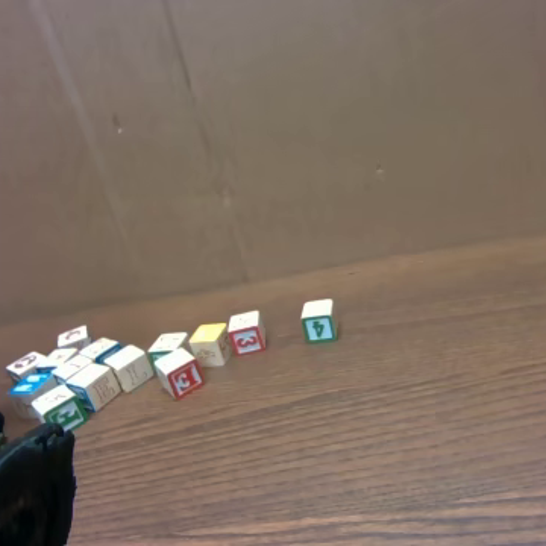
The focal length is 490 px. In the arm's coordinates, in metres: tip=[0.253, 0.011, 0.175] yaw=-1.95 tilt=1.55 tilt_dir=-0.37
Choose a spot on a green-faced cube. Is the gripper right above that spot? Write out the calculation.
Green-faced cube: at (319, 326)
Going straight down, the gripper lands: below the image
Gap right in the image ≈ -0.054 m
Gap up in the image ≈ 0.336 m
Image right, in the arm's axes = (cos(yaw), sin(yaw)) = (cos(-1.95), sin(-1.95)) = (-0.370, -0.929)
Image up, in the arm's axes = (-sin(yaw), cos(yaw)) = (0.929, -0.370)
Move = gap right * image right + gap up * image up = -0.054 * (-0.370, -0.929) + 0.336 * (0.929, -0.370) = (0.332, -0.074) m
Target = tip + move = (0.253, 0.011) + (0.332, -0.074) = (0.585, -0.063) m
Length of the move = sqrt(0.332^2 + (-0.074)^2) = 0.340 m
Lined up (within 0.02 m)? 0.340 >= 0.02, so no
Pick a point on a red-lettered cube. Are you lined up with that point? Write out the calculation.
Red-lettered cube: at (244, 326)
Going straight down, the gripper lands: below the image
Gap right in the image ≈ -0.126 m
Gap up in the image ≈ 0.337 m
Image right, in the arm's axes = (cos(yaw), sin(yaw)) = (cos(-1.95), sin(-1.95)) = (-0.370, -0.929)
Image up, in the arm's axes = (-sin(yaw), cos(yaw)) = (0.929, -0.370)
Move = gap right * image right + gap up * image up = -0.126 * (-0.370, -0.929) + 0.337 * (0.929, -0.370) = (0.360, -0.008) m
Target = tip + move = (0.253, 0.011) + (0.360, -0.008) = (0.613, 0.003) m
Length of the move = sqrt(0.360^2 + (-0.008)^2) = 0.360 m
Lined up (within 0.02 m)? 0.360 >= 0.02, so no
